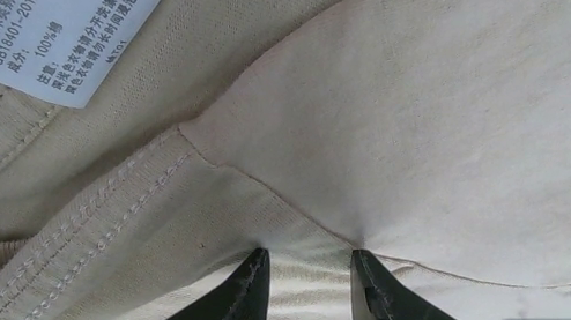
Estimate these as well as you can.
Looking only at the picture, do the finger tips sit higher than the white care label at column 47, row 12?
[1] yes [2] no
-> 2
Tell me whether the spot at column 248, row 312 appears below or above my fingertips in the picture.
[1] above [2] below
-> 2
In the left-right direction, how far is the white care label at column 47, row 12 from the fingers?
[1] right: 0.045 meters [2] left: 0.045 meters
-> 2
